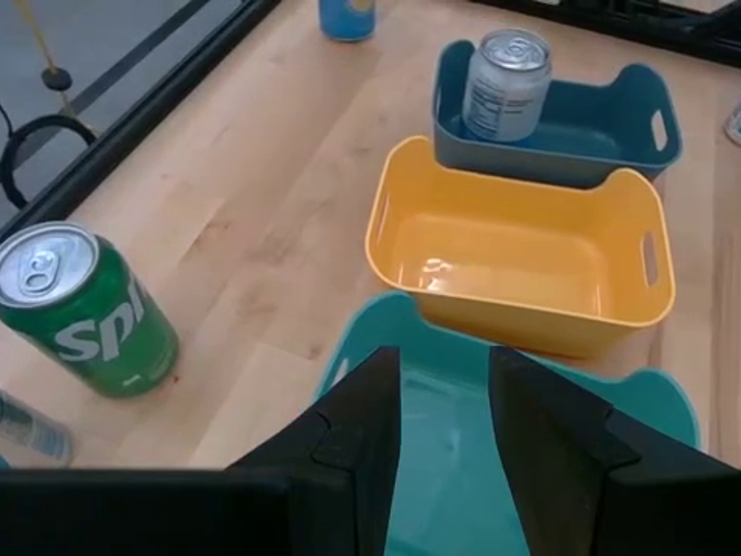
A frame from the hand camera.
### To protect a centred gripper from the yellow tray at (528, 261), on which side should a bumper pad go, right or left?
Right

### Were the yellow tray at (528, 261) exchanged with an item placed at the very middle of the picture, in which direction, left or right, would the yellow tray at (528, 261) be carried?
Left

